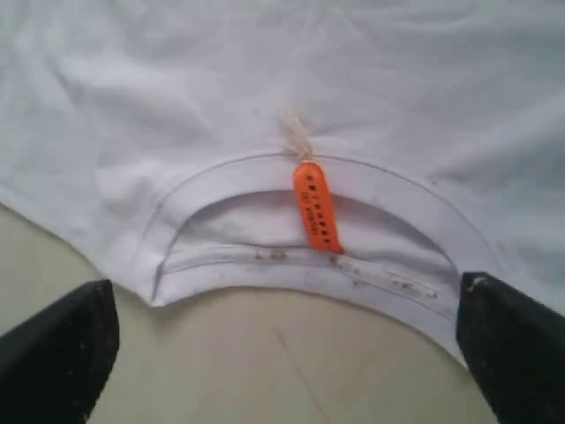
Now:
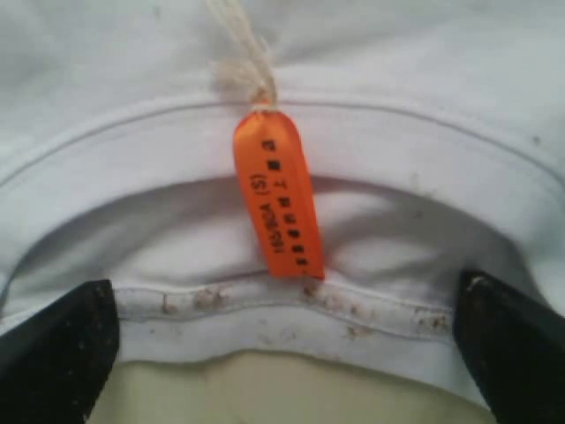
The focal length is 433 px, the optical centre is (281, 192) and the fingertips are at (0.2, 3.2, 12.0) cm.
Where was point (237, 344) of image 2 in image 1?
[293, 284]
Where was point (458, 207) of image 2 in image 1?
[398, 216]
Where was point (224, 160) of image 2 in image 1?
[286, 182]
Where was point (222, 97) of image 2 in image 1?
[284, 151]
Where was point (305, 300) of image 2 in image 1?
[330, 264]
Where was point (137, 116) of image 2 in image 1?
[243, 158]
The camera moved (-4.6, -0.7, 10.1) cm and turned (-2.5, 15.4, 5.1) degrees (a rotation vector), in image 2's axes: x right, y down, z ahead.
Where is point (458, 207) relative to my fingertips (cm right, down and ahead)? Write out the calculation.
In image 1: (398, 216)
Lens distortion: small
With the camera's turn undone = (398, 216) rotated by (2.5, -15.4, -5.1) degrees = (280, 191)
Parallax in x = 280 - 458 = -178 px
Pixels from centre = 280 - 281 = -1 px
Depth = (focal length × move right - pixels from centre × move ahead) / parallax = (433 × (-4.6) - (-1) × 10.1) / (-178) = (-1991.8 - (-10.1)) / (-178) = -1981.7 / (-178) = 11.1 cm
Right of the camera = (x - centre x) × depth / focal length = (458 - 281) × 11.1 / 433 = 4.5 cm
Down from the camera = (y - centre y) × depth / focal length = (207 - 192) × 11.1 / 433 = 0.4 cm
Offset = (right, down, depth) - fingertips = (4.5, 0.4, 11.1) - (0.2, 3.2, 12.0) = (4.3, -2.8, -0.9) cm
Would closing now pinch that exact spot? no
